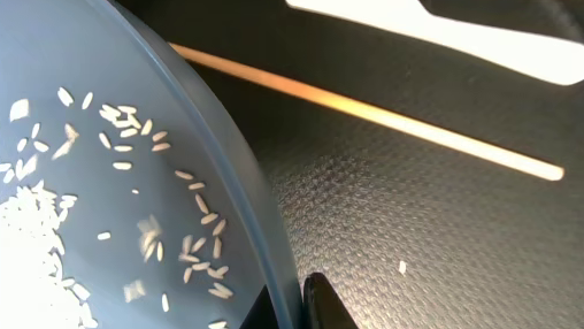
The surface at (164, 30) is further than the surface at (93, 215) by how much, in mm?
About 99 mm
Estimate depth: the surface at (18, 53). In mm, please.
About 113 mm
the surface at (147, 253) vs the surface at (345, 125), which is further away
The surface at (345, 125)
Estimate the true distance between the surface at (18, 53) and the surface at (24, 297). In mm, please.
About 85 mm
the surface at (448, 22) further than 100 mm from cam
Yes
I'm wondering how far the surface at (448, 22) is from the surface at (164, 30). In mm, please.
About 167 mm
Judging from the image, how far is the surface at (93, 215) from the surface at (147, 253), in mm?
About 23 mm
